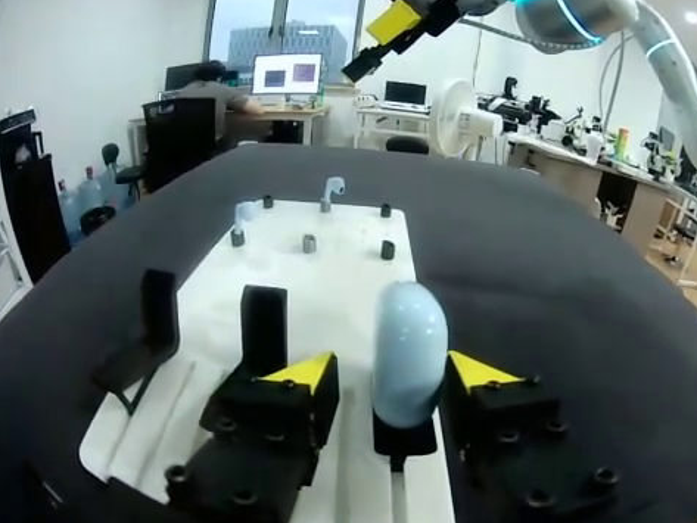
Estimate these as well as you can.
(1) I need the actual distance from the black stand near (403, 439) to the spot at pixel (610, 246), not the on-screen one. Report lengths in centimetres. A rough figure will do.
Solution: 37 centimetres
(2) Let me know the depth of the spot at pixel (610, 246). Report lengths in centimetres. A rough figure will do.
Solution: 28 centimetres
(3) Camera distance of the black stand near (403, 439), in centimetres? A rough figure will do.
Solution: 9 centimetres
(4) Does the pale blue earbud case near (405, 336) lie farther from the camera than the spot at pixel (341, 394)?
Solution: no
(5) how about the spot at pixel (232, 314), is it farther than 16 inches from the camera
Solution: no
